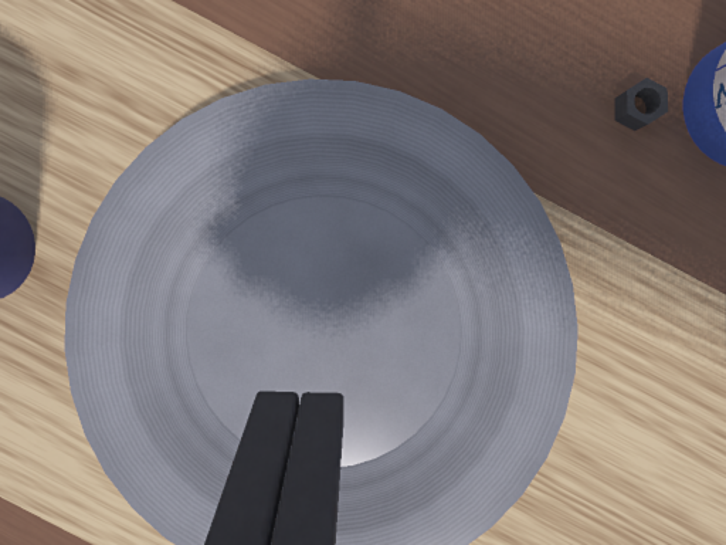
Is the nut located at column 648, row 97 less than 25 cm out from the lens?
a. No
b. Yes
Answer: b
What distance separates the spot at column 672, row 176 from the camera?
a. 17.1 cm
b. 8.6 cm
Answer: a
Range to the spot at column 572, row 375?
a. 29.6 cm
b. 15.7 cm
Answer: b
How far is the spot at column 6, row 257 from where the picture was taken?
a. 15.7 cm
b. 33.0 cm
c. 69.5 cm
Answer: a
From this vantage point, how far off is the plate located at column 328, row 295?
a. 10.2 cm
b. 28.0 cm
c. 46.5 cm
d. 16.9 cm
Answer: d
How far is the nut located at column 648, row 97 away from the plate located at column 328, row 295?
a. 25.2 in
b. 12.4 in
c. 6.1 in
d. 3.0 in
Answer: c
